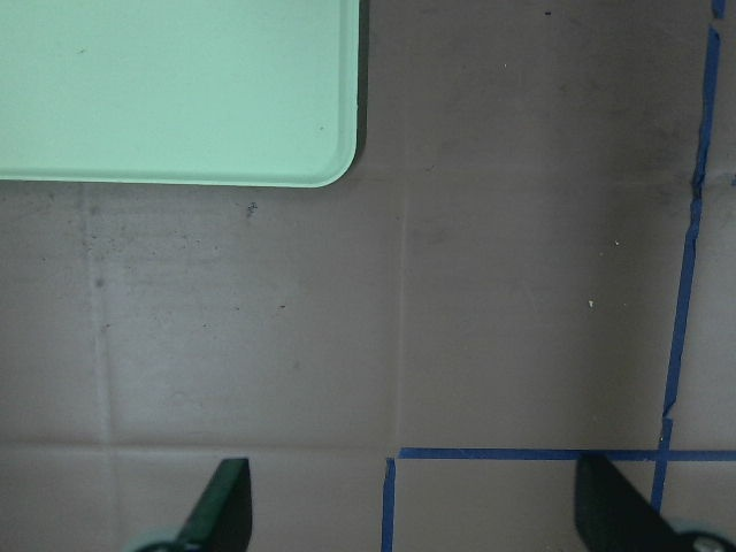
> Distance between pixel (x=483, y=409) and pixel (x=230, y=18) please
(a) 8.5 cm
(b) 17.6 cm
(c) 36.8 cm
c
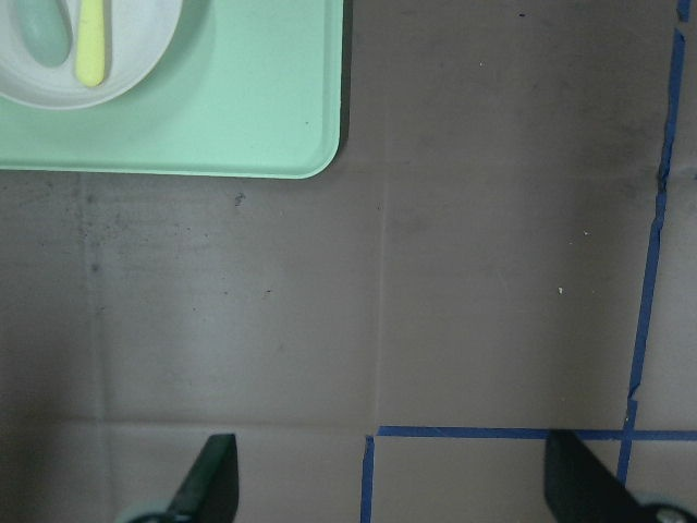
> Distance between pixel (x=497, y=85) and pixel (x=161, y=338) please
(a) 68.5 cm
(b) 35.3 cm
b
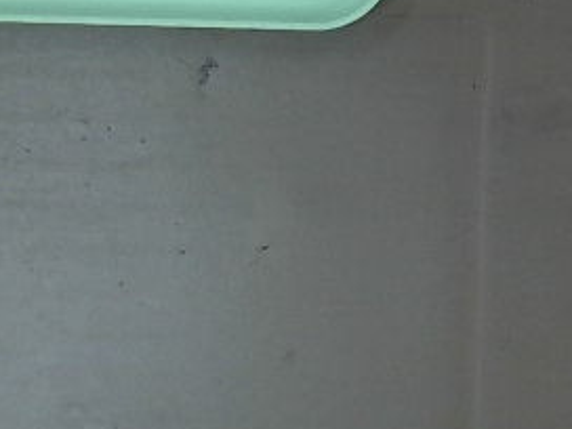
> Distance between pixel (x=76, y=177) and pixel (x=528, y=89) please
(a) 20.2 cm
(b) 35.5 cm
a
